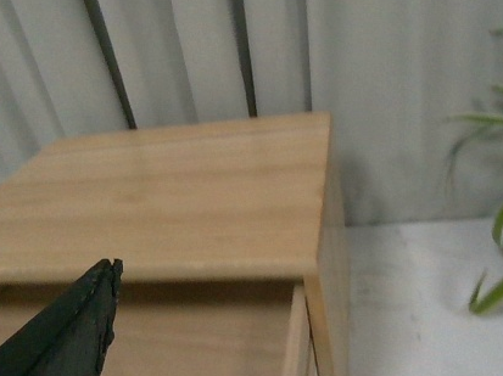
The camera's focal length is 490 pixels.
Getting the TCP in line with the drawer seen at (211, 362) takes 4.1 centimeters to the left and 23.6 centimeters down.
The forward distance from the fingertips along the gripper's pointing direction to the drawer is 15.3 centimeters.
